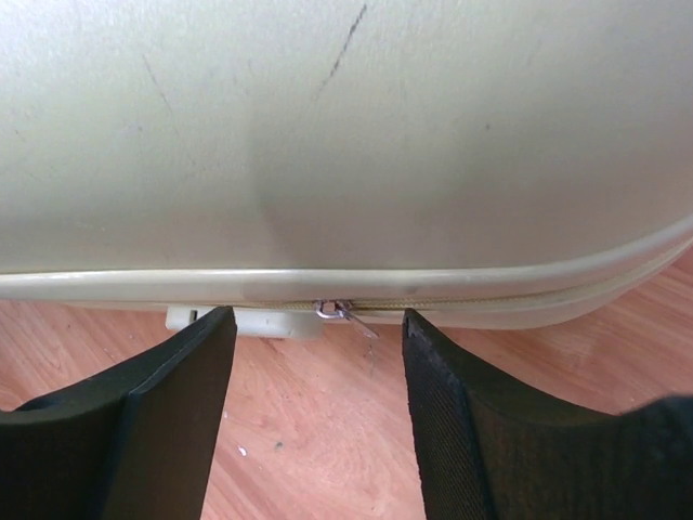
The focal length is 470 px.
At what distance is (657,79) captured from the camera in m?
0.082

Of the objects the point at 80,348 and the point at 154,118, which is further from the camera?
the point at 80,348

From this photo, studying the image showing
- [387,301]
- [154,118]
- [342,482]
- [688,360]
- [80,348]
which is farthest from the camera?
[80,348]

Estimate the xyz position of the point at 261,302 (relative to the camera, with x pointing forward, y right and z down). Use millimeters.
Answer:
(143, -26, 13)

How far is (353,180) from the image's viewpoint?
9.8cm

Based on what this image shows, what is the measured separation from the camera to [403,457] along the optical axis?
0.830 feet

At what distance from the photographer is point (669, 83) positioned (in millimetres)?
83

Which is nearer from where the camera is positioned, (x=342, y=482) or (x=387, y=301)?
(x=387, y=301)

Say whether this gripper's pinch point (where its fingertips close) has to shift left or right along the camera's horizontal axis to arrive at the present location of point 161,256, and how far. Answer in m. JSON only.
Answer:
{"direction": "left", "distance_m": 0.040}

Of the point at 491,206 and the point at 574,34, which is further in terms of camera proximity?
the point at 491,206

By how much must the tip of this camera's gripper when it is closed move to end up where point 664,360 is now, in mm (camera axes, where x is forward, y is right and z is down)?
(77, 163, 29)

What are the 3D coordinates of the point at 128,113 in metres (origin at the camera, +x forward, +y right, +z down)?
(0.092, -0.044, -0.030)

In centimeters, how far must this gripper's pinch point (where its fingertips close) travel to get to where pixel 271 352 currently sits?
16.4

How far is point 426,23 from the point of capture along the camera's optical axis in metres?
0.077

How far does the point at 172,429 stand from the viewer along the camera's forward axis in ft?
0.299

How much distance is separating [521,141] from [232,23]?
0.188ft

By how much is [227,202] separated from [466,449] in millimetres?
71

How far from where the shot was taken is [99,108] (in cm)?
9.2

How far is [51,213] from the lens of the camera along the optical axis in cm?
11.5

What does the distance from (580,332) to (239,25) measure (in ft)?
0.748

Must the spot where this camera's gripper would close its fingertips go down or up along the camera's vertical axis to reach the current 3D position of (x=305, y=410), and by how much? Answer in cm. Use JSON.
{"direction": "down", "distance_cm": 7.2}

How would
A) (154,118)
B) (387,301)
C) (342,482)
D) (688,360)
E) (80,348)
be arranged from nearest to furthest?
(154,118), (387,301), (688,360), (342,482), (80,348)

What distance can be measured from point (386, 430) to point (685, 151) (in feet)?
0.687

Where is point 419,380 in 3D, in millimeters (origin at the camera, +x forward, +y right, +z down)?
(113, 17, 29)

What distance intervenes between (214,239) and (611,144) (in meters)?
0.090

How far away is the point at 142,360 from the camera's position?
0.098 metres

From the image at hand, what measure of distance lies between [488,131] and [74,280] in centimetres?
12.3
